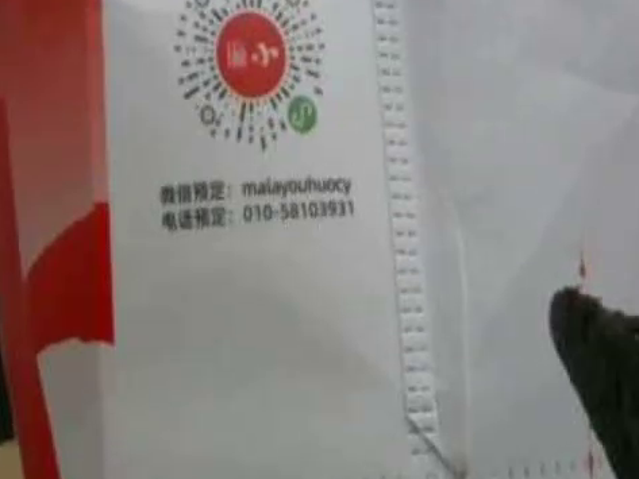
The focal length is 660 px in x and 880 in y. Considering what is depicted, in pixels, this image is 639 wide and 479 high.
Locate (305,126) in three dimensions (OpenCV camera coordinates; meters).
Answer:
(-0.005, -0.025, 0.203)

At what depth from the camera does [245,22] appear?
0.206 m

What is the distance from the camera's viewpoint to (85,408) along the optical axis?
0.611ft

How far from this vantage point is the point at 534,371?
208mm

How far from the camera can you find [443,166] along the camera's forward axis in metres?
0.210

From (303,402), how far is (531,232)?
8.1 centimetres

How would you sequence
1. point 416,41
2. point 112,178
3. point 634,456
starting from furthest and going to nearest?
point 416,41
point 112,178
point 634,456

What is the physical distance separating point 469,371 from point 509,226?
3.6 cm

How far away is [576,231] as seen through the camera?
0.217 metres

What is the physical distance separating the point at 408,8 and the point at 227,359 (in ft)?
0.333

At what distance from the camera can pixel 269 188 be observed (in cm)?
19.7

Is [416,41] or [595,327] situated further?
[416,41]

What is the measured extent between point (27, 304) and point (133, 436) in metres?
0.053

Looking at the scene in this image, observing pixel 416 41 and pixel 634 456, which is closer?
pixel 634 456

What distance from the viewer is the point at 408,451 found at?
19.3cm

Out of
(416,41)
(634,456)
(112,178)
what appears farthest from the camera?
(416,41)

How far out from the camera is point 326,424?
18.9 cm

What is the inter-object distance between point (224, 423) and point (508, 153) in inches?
4.19

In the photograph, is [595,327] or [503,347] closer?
[595,327]

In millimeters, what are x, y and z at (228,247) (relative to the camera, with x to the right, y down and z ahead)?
(-27, 2, 192)

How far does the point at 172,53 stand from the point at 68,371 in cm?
8.0

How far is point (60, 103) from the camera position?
199 millimetres

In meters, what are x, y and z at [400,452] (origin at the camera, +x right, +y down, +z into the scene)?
(0.023, 0.047, 0.193)
